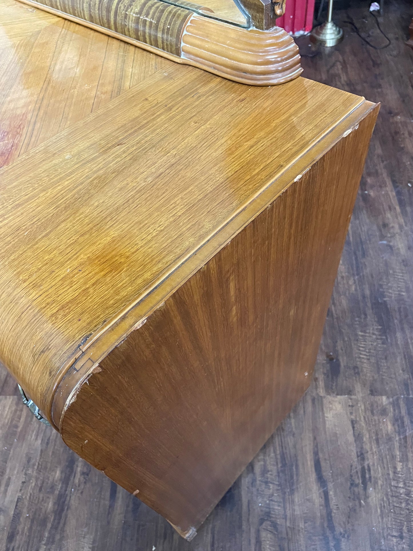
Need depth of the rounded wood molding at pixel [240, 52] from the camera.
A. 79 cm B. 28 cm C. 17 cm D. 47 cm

A. 79 cm

